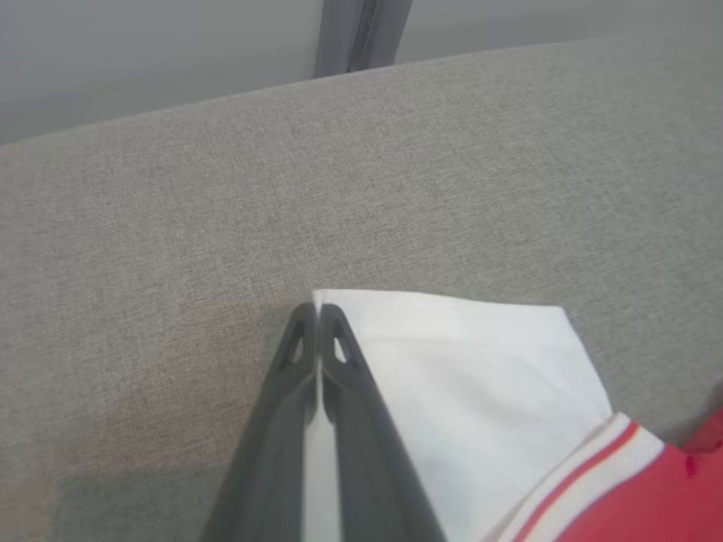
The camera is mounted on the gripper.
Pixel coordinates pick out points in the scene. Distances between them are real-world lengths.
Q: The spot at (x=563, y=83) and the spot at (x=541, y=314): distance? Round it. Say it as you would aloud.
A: Six inches
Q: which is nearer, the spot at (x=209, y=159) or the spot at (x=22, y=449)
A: The spot at (x=22, y=449)
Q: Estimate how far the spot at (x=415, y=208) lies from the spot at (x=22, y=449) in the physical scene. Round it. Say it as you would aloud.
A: Six inches
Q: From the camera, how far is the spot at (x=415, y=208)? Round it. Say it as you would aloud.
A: Six inches
